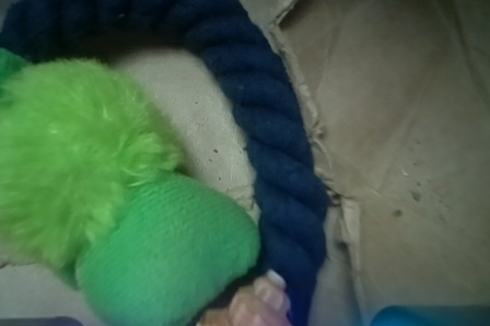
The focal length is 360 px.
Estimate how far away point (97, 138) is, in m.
0.067
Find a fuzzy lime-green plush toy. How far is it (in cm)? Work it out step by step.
Location: (72, 154)
Edge pixels: (9, 248), (163, 118)
Span in the image = √((163 - 9)² + (248 - 118)²) = 202 px
Physical span ≈ 4.0 cm
Depth = focal length · physical span / span in the image = 360 · 4.0 / 202 = 7.1 cm
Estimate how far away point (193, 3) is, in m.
0.090
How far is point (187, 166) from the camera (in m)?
0.099
